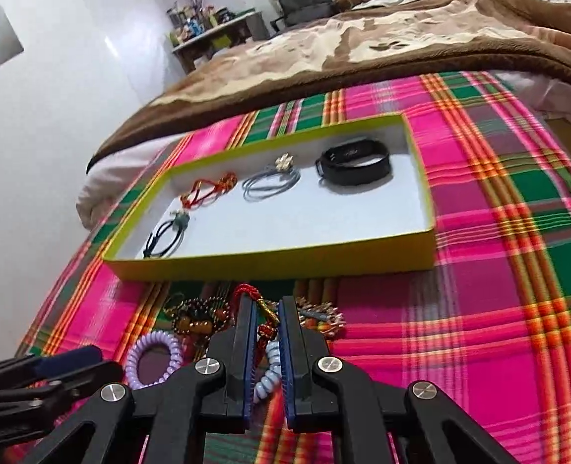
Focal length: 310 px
Input: Report the depth value at the tray at (366,256).
Options: 367 mm | 170 mm
Output: 170 mm
Input: Report the depth value at the spot at pixel (202,150).
Options: 806 mm | 130 mm | 439 mm | 239 mm
Output: 439 mm
Input: Report the depth value at the spot at pixel (352,193).
Options: 1122 mm | 241 mm | 520 mm
Output: 241 mm
Input: Report the depth value at the spot at pixel (99,364).
Options: 78 mm | 110 mm | 216 mm | 154 mm
Output: 154 mm
